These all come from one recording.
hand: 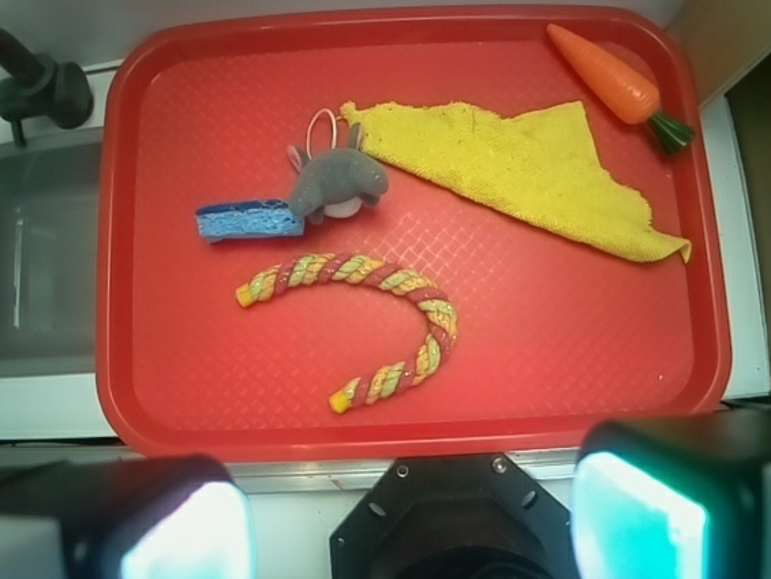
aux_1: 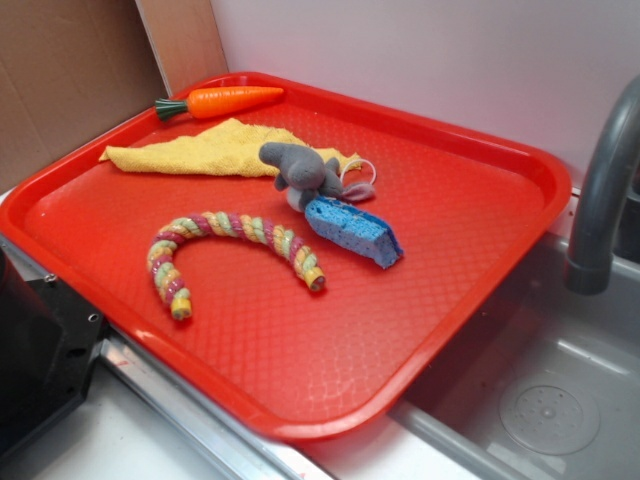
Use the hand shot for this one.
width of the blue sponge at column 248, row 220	2.3 cm
